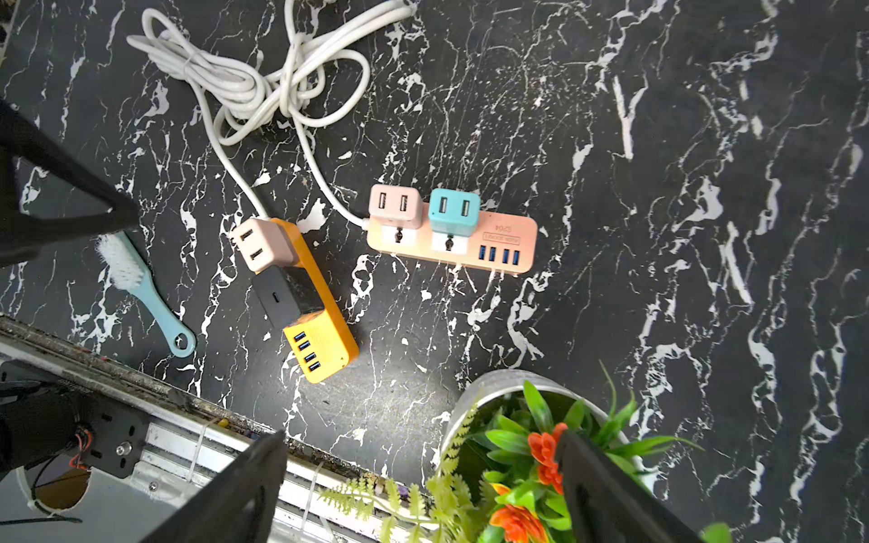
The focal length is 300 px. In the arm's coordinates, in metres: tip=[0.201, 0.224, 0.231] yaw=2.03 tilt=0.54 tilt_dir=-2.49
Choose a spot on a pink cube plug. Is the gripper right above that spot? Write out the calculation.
Pink cube plug: at (395, 206)
Spot straight below the gripper: (447, 341)
Gap right in the picture ~ -0.041 m
Gap up in the picture ~ 0.112 m
Picture right, in the arm's axes = (cos(yaw), sin(yaw)) = (cos(2.03), sin(2.03)) = (-0.443, 0.896)
Picture up, in the arm's axes = (-sin(yaw), cos(yaw)) = (-0.896, -0.443)
Move = gap right * picture right + gap up * picture up = -0.041 * (-0.443, 0.896) + 0.112 * (-0.896, -0.443) = (-0.082, -0.086) m
Goal = tip + move = (0.201, 0.224) + (-0.082, -0.086) = (0.119, 0.138) m
Length of the move = sqrt((-0.082)**2 + (-0.086)**2) = 0.119 m
Lined up (within 0.02 m)? 0.119 >= 0.02, so no
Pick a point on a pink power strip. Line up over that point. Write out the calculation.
Pink power strip: at (526, 225)
Spot straight below the gripper: (447, 341)
Gap right in the picture ~ 0.074 m
Gap up in the picture ~ 0.106 m
Picture right, in the arm's axes = (cos(yaw), sin(yaw)) = (cos(2.03), sin(2.03)) = (-0.443, 0.896)
Picture up, in the arm's axes = (-sin(yaw), cos(yaw)) = (-0.896, -0.443)
Move = gap right * picture right + gap up * picture up = 0.074 * (-0.443, 0.896) + 0.106 * (-0.896, -0.443) = (-0.128, 0.019) m
Goal = tip + move = (0.201, 0.224) + (-0.128, 0.019) = (0.073, 0.243) m
Length of the move = sqrt((-0.128)**2 + 0.019**2) = 0.129 m
Lined up already (within 0.02 m)? 0.129 >= 0.02, so no
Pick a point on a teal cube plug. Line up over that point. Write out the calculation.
Teal cube plug: at (454, 211)
Spot straight below the gripper: (447, 341)
Gap right in the picture ~ 0.007 m
Gap up in the picture ~ 0.107 m
Picture right, in the arm's axes = (cos(yaw), sin(yaw)) = (cos(2.03), sin(2.03)) = (-0.443, 0.896)
Picture up, in the arm's axes = (-sin(yaw), cos(yaw)) = (-0.896, -0.443)
Move = gap right * picture right + gap up * picture up = 0.007 * (-0.443, 0.896) + 0.107 * (-0.896, -0.443) = (-0.099, -0.041) m
Goal = tip + move = (0.201, 0.224) + (-0.099, -0.041) = (0.102, 0.183) m
Length of the move = sqrt((-0.099)**2 + (-0.041)**2) = 0.107 m
Lined up already (within 0.02 m)? 0.107 >= 0.02, so no
